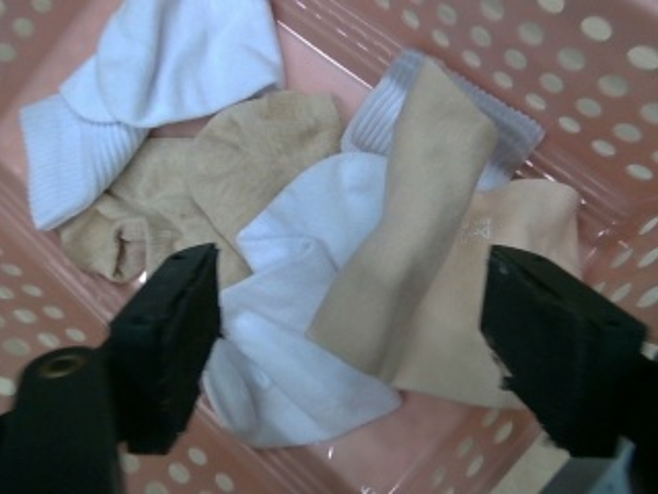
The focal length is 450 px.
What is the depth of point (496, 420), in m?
0.16
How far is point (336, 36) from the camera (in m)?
0.20
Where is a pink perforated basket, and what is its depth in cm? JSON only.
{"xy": [622, 71], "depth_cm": 13.1}
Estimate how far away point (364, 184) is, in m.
0.15
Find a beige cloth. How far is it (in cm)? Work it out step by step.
Location: (196, 186)
Edges: (122, 281), (313, 95)
Size in pixels = √((313 - 122)² + (281 - 95)²) = 267 px
Real size ≈ 12.3 cm
Distance = focal length · real size / size in pixels = 450 · 12.3 / 267 = 20.7 cm
